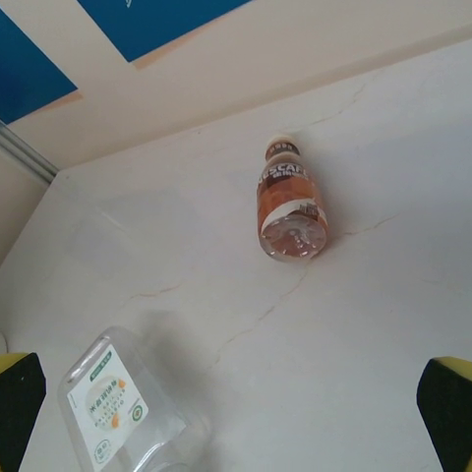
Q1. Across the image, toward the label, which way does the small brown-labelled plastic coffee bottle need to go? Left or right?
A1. Left.

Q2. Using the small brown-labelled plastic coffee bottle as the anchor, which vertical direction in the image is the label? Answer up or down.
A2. Down.

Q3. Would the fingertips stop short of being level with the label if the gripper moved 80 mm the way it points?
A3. Yes.

